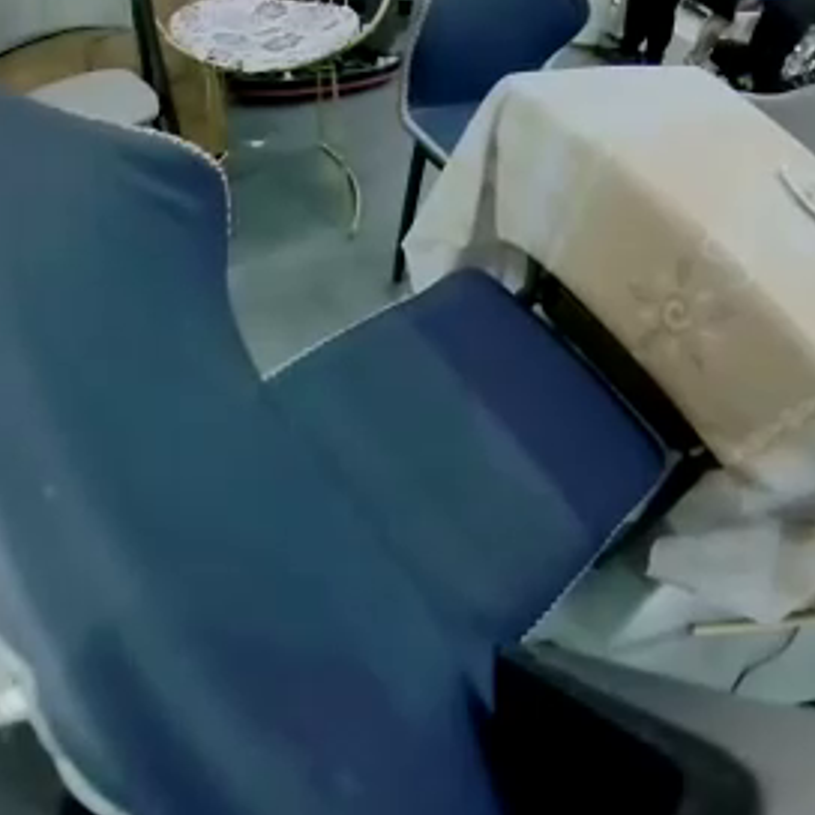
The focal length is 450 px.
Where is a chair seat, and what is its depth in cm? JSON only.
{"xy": [468, 432], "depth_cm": 47.7}
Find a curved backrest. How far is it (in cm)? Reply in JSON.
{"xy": [483, 34], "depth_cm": 59.9}
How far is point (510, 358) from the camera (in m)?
0.544
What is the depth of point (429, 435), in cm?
46.6
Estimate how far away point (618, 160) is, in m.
0.395
